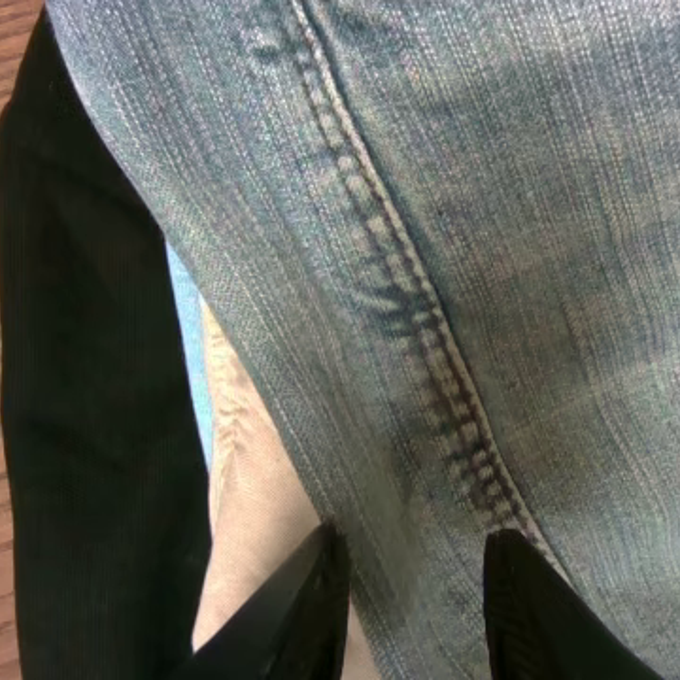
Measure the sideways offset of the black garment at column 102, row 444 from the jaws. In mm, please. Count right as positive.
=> -78
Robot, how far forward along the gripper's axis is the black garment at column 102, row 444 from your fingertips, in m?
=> 0.055
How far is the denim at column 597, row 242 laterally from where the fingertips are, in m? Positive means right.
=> 0.030
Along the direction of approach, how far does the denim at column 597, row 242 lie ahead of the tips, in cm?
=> 2.5
